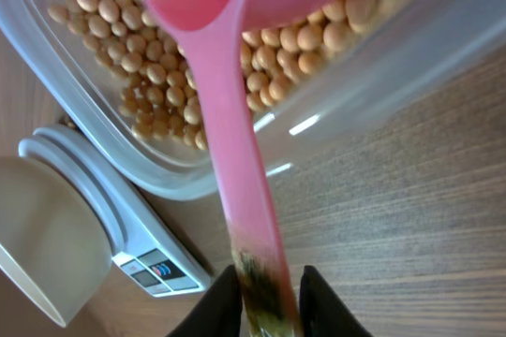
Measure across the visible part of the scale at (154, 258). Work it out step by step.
Physical size ≈ 21.1 cm
Opposite edges: (39, 128), (184, 293)
Size in the image = √((184 − 39)² + (293 − 128)²) = 220 px
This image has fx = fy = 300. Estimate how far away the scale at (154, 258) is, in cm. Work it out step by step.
Depth = focal length × physical size ÷ size in the image = 300 × 21.1 ÷ 220 = 28.8 cm
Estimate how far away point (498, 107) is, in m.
0.101
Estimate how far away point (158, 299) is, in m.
0.431
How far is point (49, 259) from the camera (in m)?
0.219
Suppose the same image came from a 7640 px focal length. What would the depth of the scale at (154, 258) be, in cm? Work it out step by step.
Depth = focal length × physical size ÷ size in the image = 7640 × 21.1 ÷ 220 = 732.7 cm
